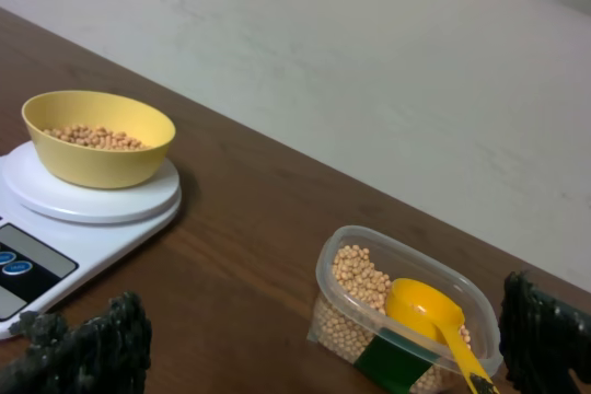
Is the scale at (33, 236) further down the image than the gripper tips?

No.

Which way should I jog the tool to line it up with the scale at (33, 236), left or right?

Easy: left.

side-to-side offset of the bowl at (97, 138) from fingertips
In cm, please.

Maybe 20.6 cm left.

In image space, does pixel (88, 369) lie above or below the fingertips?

In the picture, pixel (88, 369) is below the fingertips.

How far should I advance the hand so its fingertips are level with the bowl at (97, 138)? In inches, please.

I'd say 9.9 in.

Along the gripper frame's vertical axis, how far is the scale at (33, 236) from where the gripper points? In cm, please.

Move the gripper 6.6 cm down.

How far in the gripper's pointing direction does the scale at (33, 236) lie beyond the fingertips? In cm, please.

15.2 cm along the approach axis.

